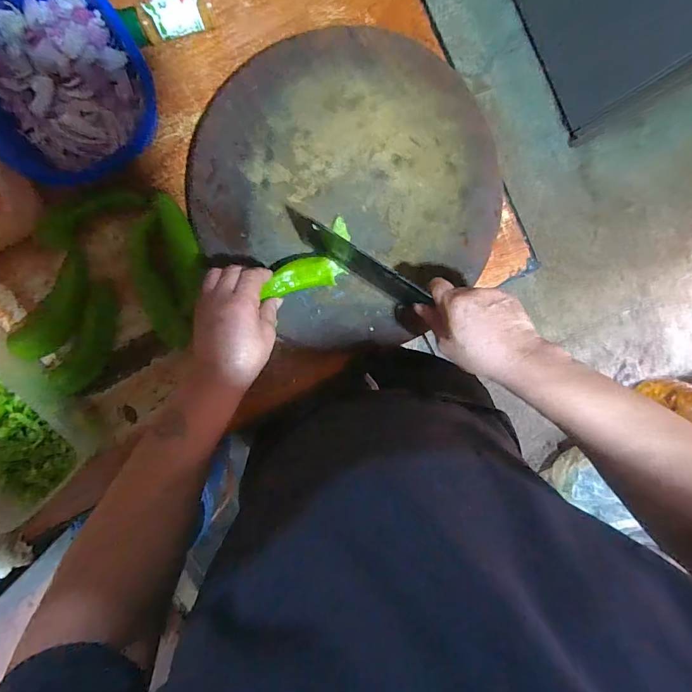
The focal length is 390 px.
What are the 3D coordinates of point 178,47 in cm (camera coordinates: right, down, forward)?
(-18.9, -33.8, 43.2)

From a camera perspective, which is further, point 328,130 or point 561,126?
point 561,126

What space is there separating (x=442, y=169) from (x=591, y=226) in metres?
1.190

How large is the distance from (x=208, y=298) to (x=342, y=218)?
181mm

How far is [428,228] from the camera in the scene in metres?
0.463

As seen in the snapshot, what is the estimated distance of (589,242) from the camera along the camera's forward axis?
4.462 ft

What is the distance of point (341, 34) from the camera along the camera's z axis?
415mm

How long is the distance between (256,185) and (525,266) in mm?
364

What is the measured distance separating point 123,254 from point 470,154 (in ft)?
1.417

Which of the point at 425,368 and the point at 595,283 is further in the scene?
the point at 595,283

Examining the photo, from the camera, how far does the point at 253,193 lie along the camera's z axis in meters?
0.446

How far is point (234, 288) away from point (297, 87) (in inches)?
9.45

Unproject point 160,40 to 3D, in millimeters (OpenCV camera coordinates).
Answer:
(-206, -340, 424)

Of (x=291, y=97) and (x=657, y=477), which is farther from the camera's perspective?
(x=291, y=97)

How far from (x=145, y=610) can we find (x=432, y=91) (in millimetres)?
572

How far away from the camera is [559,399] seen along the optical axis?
335 millimetres

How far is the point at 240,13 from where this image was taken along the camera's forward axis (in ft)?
1.435

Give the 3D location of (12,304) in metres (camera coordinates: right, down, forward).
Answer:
(-0.407, -0.052, 0.479)

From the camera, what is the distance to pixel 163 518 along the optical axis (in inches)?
13.14

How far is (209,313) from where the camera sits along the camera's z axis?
380 millimetres

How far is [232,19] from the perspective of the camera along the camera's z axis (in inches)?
17.22

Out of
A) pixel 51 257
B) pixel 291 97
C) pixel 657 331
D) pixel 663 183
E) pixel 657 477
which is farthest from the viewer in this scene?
pixel 657 331

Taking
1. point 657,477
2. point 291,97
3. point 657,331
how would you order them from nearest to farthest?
1. point 657,477
2. point 291,97
3. point 657,331
